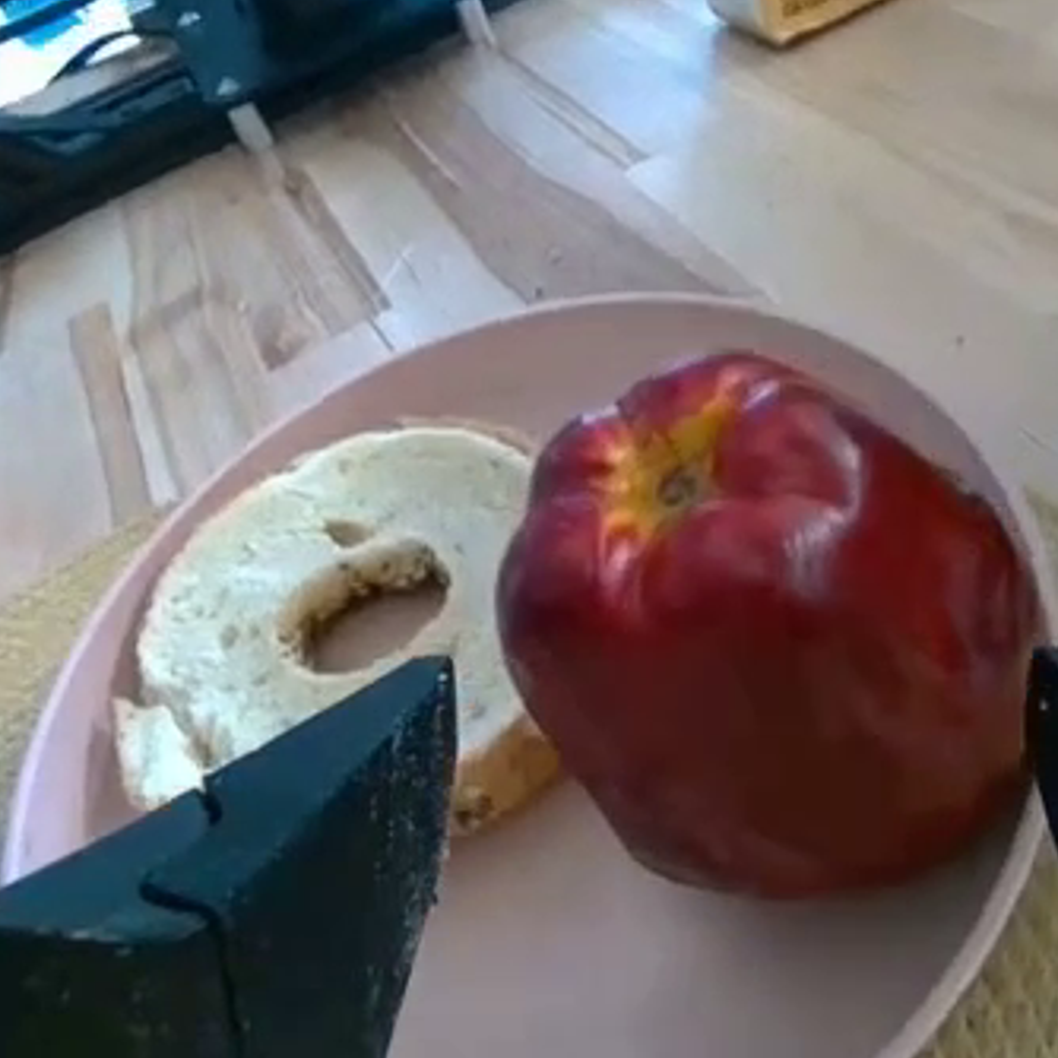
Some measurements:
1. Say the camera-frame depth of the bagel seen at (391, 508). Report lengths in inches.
8.8 inches.
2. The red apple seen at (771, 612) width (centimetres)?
6.4 centimetres.
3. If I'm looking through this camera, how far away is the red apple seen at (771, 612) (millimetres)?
114 millimetres.
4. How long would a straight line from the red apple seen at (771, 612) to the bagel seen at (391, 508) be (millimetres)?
131 millimetres.
